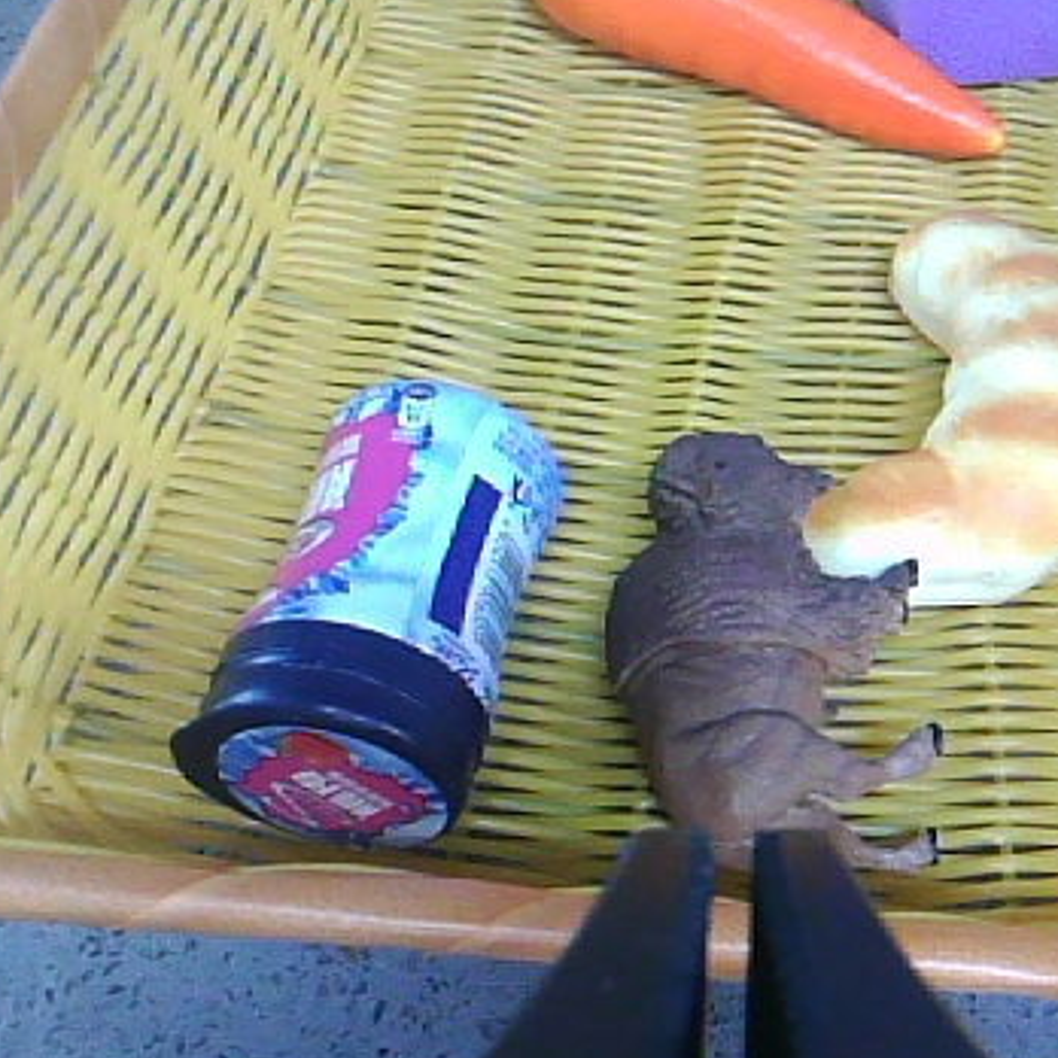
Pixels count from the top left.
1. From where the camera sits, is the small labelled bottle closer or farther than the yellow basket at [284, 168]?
closer
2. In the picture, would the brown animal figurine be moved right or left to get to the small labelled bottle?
left
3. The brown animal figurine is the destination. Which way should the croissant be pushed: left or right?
left
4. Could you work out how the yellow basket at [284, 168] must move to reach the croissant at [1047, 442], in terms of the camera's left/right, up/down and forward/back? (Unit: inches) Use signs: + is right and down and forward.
[6.9, 2.9, -2.8]
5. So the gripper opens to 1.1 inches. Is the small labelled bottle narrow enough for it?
No
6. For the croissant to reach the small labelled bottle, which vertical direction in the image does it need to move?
down
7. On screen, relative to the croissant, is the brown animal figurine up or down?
down
